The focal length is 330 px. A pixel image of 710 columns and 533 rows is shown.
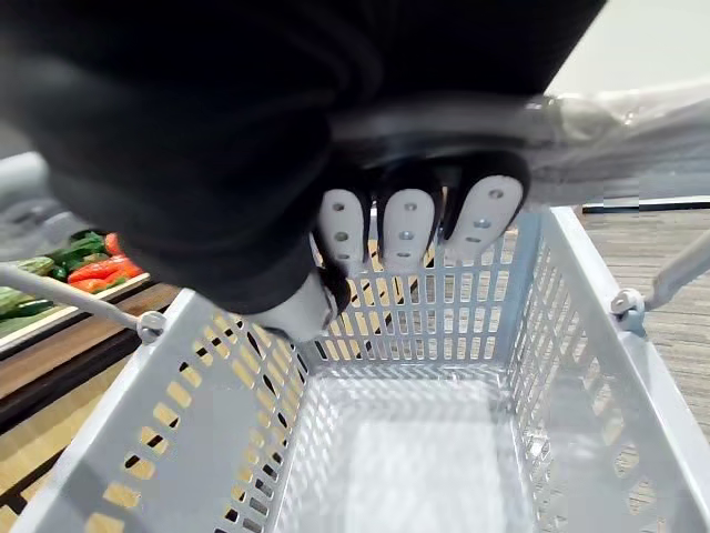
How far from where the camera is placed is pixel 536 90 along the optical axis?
6.3 cm

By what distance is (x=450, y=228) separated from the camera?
0.293 feet

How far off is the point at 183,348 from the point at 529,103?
20.1 cm

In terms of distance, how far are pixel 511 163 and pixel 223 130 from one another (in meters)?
0.06

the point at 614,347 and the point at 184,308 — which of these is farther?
the point at 184,308

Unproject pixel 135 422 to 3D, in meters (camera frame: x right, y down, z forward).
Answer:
(-0.100, 0.068, 0.159)

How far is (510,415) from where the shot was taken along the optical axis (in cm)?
29.8

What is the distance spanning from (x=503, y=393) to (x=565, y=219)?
194 millimetres

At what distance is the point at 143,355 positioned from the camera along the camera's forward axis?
17.7 cm

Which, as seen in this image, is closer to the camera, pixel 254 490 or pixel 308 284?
pixel 308 284

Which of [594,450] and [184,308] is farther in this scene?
[184,308]

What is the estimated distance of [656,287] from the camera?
0.432 feet

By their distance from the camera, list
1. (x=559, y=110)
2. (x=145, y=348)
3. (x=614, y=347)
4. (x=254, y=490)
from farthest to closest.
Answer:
(x=254, y=490), (x=145, y=348), (x=614, y=347), (x=559, y=110)

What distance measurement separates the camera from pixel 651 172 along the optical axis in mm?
72

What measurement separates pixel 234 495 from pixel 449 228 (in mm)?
245

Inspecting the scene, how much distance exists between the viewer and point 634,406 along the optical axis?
107 mm

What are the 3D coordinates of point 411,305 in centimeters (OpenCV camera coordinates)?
(6.3, 2.5, 32.4)

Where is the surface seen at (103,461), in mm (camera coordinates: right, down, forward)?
(-102, 76, 140)

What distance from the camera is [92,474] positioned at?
0.13 meters

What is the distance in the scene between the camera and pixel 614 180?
76 millimetres

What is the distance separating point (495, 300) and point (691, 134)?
0.798 ft

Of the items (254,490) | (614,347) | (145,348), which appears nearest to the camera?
(614,347)

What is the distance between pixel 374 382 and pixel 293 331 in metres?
0.27
